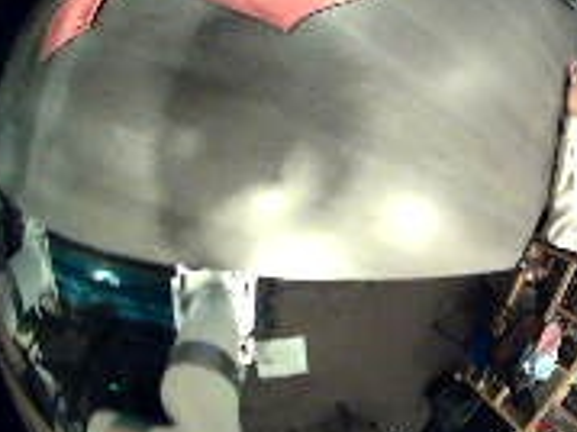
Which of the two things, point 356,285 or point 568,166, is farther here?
point 356,285

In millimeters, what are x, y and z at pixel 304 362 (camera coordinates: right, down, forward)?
(27, 840, 1329)

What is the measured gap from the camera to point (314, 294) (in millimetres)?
1212

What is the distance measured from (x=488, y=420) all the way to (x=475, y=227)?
2190 millimetres

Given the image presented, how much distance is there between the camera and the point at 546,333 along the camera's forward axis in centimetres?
65.2

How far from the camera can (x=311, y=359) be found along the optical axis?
1328 millimetres

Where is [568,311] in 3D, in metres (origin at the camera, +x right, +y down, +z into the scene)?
(1.809, 0.714, 0.799)

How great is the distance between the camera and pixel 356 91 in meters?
0.27

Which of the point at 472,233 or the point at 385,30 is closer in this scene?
the point at 385,30

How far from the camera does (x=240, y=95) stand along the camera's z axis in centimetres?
27.3

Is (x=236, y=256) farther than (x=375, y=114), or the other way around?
(x=236, y=256)

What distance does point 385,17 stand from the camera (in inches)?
9.53

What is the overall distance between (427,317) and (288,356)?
0.89m

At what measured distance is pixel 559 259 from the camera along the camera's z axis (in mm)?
1021

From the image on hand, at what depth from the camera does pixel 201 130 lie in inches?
11.12

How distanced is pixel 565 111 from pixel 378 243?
524mm

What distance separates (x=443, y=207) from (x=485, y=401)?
7.329 feet

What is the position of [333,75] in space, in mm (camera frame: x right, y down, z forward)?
(40, -164, 266)

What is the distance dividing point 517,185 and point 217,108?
0.49 m

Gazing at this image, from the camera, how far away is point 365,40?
25.2cm

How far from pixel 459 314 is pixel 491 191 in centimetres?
150.4
